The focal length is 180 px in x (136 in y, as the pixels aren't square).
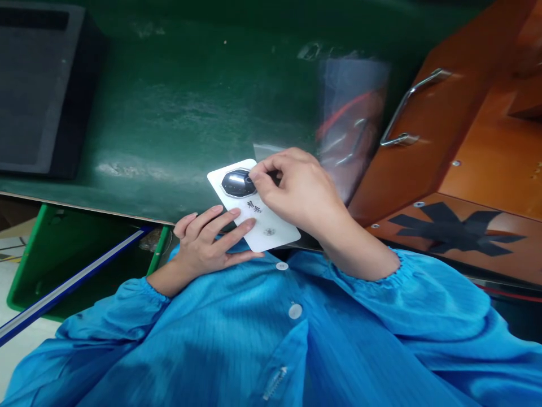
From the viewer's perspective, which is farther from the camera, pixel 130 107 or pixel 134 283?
pixel 134 283

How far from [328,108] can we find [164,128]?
9.39 inches

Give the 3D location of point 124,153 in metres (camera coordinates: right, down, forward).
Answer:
(-0.206, -0.096, 0.212)

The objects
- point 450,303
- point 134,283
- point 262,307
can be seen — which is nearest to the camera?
point 450,303

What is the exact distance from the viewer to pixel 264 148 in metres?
0.269

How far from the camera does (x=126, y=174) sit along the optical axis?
0.211 metres

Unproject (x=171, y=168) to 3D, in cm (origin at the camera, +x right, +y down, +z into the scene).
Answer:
(-13.9, -6.6, 23.0)

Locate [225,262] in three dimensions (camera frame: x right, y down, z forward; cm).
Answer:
(-6.8, 11.9, 26.4)

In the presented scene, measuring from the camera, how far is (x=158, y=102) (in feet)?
0.760

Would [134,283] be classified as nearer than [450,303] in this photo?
No

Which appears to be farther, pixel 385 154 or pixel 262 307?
pixel 385 154

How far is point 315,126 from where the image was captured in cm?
29.3

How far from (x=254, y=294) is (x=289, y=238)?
0.109 meters

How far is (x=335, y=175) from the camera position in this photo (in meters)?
0.339

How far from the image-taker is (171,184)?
228 millimetres

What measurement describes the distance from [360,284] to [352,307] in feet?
0.258

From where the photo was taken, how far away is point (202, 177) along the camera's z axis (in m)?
0.241

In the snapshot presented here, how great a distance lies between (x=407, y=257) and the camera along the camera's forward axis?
24.2 centimetres

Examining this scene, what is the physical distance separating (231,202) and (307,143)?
15.6 centimetres

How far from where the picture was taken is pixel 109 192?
204 millimetres

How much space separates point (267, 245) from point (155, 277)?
19.5 cm

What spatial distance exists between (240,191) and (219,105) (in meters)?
0.168

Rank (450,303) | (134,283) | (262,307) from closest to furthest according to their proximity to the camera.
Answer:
(450,303), (262,307), (134,283)
